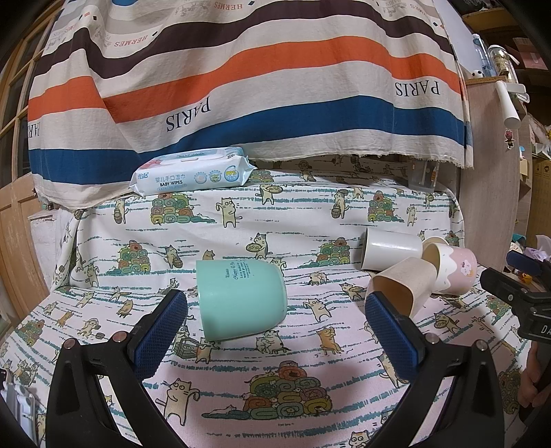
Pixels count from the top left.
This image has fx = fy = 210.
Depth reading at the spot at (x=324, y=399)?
140 millimetres
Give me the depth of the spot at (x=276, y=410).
132 millimetres
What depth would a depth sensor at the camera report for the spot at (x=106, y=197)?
301 millimetres
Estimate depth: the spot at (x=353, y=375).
162 millimetres
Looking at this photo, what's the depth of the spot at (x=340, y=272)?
367 millimetres
